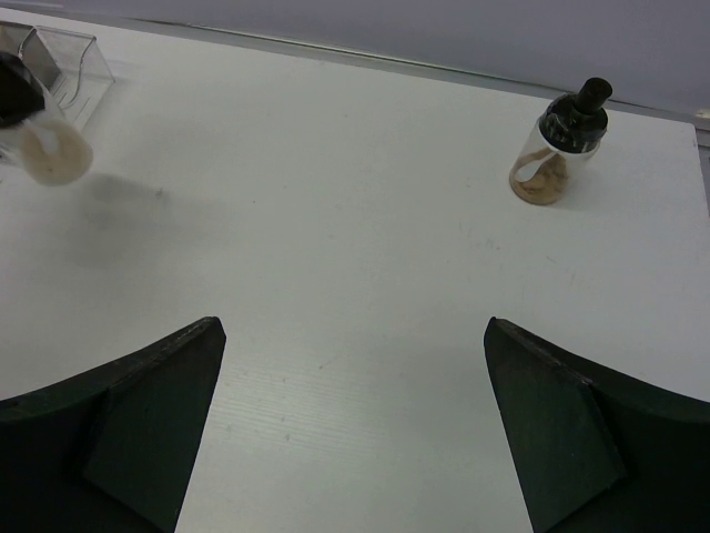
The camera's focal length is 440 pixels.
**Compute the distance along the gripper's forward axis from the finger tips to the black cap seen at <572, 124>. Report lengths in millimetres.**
Roughly 283 millimetres ahead of the tips.

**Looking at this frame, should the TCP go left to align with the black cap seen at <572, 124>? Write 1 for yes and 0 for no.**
0

